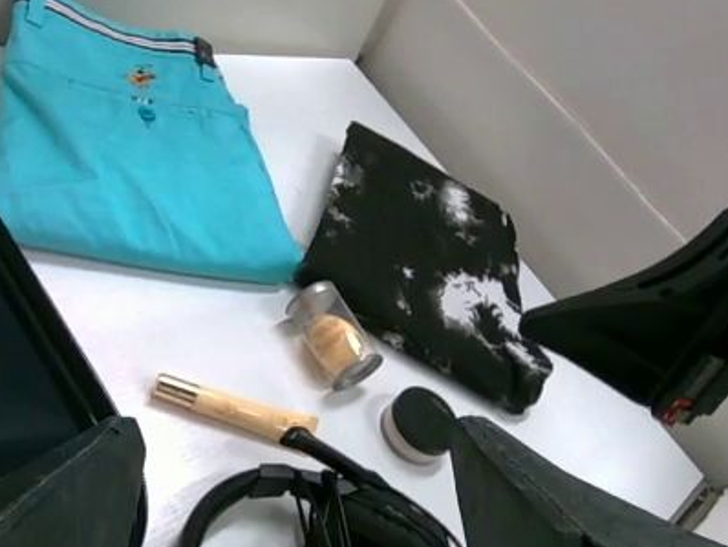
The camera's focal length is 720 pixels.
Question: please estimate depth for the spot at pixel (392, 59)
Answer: 40.8 in

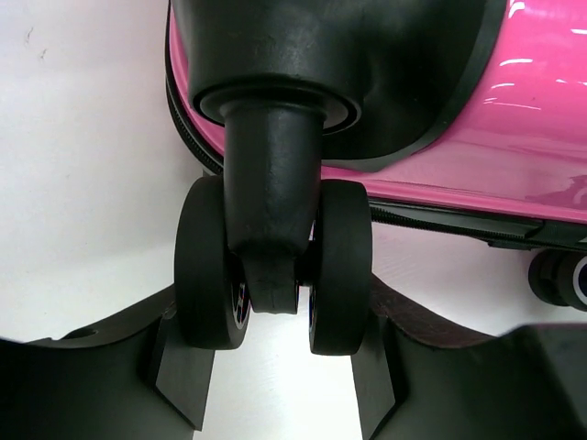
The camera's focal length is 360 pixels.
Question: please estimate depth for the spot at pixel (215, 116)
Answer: 3.3 in

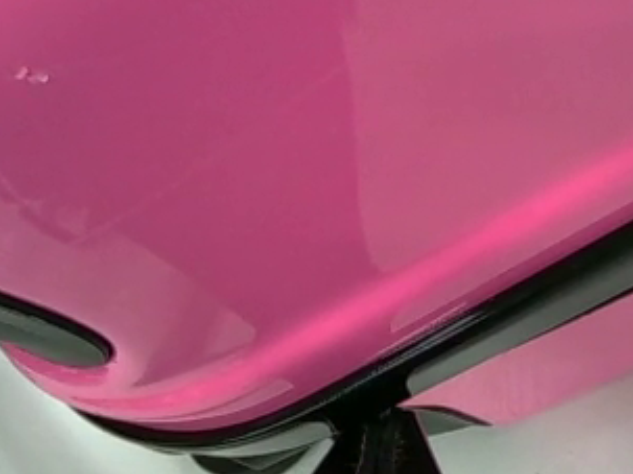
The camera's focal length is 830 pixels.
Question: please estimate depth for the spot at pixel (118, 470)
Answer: 12.5 in

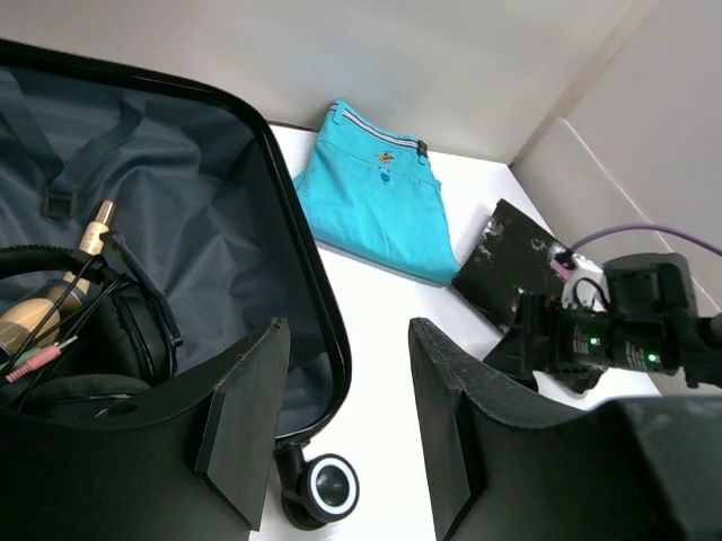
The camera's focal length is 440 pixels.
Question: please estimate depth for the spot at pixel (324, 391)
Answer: 14.7 in

